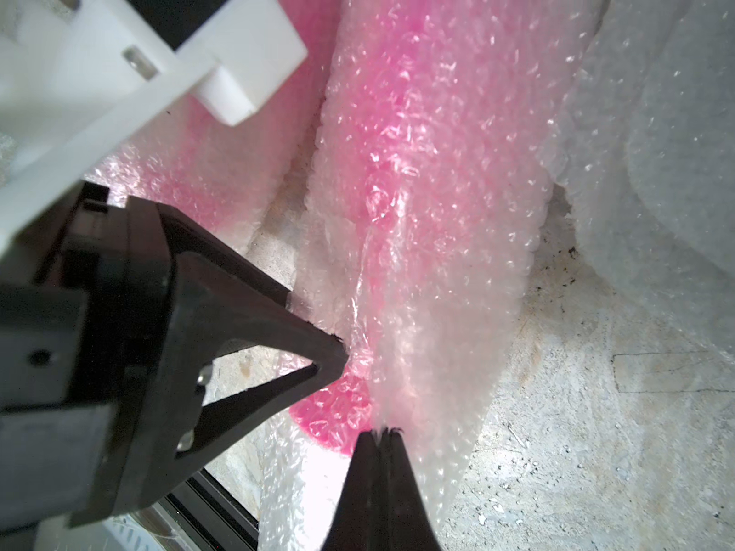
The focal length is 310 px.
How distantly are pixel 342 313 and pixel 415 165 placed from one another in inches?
2.56

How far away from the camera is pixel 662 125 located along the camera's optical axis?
0.138 m

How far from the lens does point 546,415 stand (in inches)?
6.48

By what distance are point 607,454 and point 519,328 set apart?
0.071 metres

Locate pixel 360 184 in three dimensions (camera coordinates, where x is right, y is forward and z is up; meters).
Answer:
(-0.002, 0.116, 0.032)

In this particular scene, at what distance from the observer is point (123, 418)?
0.262 ft

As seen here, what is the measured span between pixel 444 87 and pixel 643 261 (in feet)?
0.406

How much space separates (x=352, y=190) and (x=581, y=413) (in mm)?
157

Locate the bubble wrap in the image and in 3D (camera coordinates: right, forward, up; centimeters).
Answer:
(427, 214), at (2.2, 11.4, 2.1)

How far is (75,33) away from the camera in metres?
0.070

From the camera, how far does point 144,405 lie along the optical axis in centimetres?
8.1

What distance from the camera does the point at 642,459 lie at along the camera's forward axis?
0.496ft

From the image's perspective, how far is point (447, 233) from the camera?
12.0 cm

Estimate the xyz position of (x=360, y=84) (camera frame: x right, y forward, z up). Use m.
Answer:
(-0.002, 0.111, 0.064)

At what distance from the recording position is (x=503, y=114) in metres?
0.110

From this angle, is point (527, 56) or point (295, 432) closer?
point (527, 56)

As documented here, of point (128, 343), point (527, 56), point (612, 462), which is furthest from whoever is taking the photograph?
point (612, 462)

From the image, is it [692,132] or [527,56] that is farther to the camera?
[692,132]
